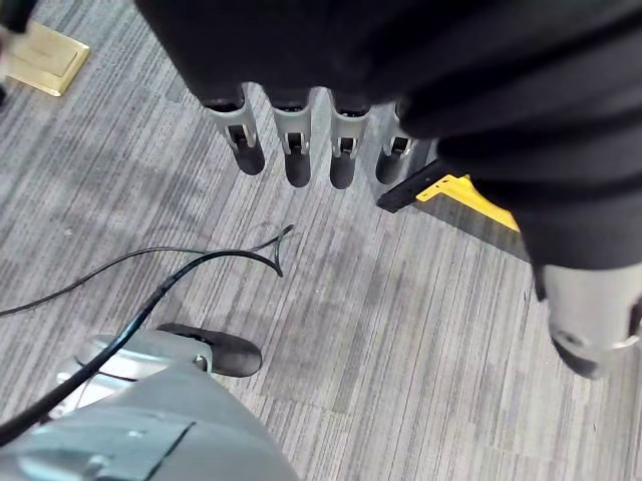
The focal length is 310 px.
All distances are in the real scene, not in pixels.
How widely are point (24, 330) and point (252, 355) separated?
35.9cm

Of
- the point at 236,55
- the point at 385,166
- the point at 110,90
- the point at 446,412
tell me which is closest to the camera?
the point at 236,55

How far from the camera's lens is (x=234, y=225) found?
60.9cm

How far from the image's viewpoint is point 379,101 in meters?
0.066

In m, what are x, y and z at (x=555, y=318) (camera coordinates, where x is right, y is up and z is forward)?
(0.051, -0.013, 0.071)

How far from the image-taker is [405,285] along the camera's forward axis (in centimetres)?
73.0

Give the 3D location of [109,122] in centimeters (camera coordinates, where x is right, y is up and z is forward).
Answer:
(-39.0, 24.4, 56.2)

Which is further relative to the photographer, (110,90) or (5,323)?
(110,90)

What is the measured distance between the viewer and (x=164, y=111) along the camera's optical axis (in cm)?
59.5

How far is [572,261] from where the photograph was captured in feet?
0.193

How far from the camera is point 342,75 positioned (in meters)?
0.062

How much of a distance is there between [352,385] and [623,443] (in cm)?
99.8

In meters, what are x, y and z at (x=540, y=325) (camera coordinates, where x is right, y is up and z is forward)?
(0.599, -0.187, 0.892)

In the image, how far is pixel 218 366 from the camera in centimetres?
54.4

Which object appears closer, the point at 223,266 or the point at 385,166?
the point at 385,166

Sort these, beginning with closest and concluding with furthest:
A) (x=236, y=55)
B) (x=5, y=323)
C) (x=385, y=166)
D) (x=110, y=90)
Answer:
(x=236, y=55) → (x=385, y=166) → (x=5, y=323) → (x=110, y=90)

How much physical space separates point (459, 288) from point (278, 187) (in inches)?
19.98

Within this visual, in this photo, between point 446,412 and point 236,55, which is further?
point 446,412

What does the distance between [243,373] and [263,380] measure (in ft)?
0.151

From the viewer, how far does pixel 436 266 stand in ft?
2.528

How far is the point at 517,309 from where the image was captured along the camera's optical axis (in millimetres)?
861

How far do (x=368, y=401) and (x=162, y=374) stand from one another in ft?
1.734

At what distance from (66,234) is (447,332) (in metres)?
0.795
